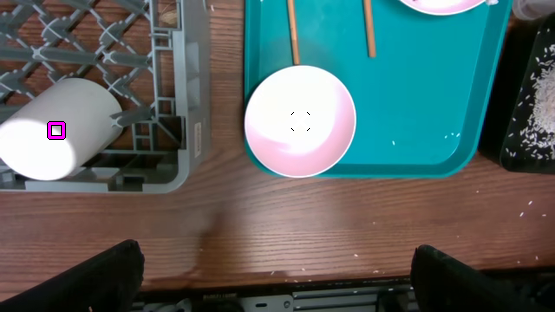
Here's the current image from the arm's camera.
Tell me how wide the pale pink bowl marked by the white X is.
119 millimetres
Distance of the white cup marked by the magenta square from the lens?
217 millimetres
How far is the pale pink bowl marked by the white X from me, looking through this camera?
334 millimetres
